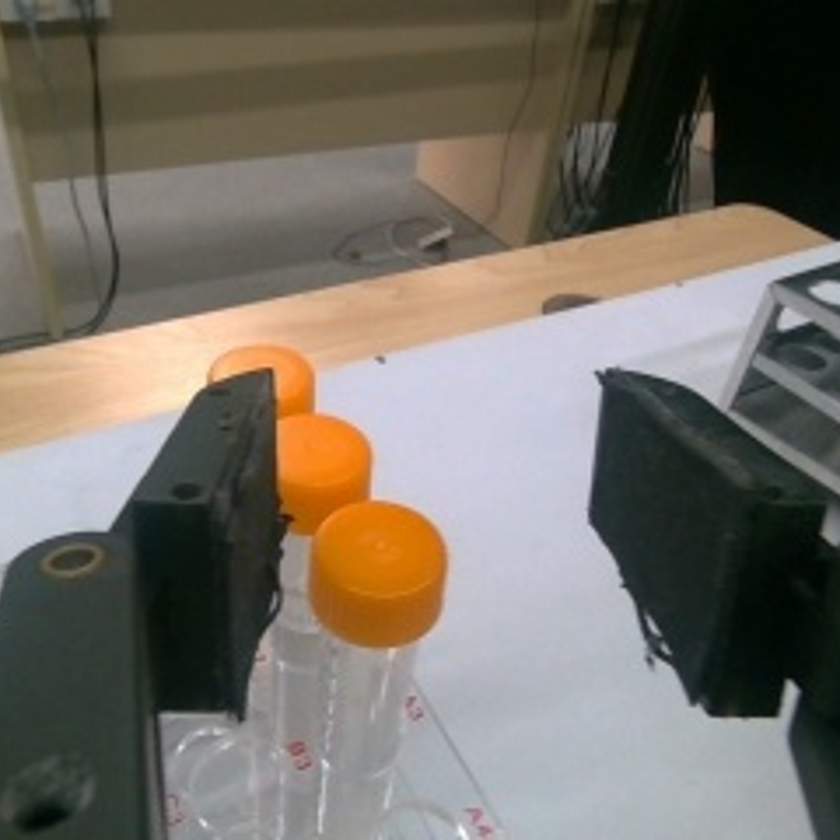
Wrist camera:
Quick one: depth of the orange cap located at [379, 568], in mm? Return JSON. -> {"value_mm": 112}
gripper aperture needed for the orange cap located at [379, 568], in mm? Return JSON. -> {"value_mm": 19}
